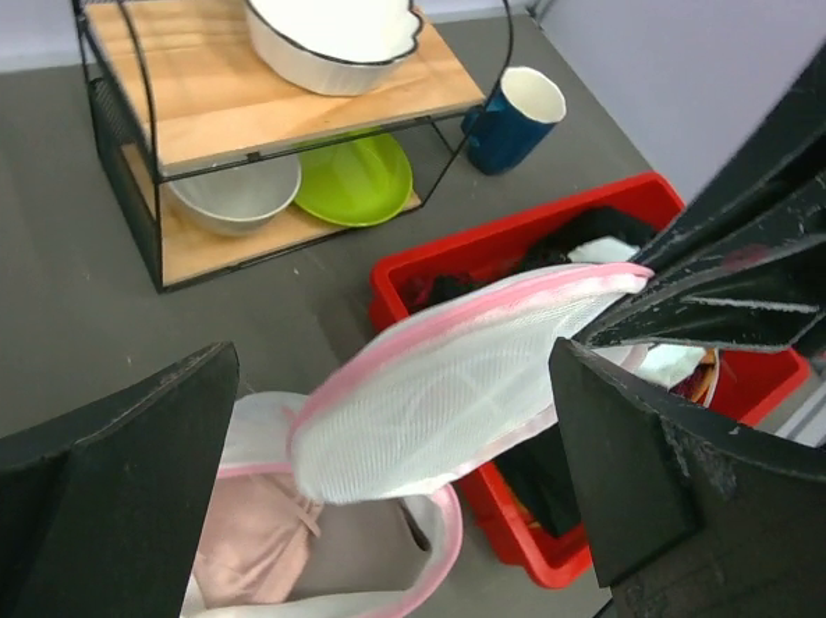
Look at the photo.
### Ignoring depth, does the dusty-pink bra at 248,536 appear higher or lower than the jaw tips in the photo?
lower

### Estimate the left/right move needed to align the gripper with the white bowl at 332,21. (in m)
0.05 m to the left

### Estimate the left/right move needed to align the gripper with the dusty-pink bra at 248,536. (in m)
0.10 m to the left

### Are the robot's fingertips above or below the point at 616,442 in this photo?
above

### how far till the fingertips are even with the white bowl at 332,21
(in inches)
13 in

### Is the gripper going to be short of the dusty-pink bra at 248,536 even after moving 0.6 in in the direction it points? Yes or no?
yes

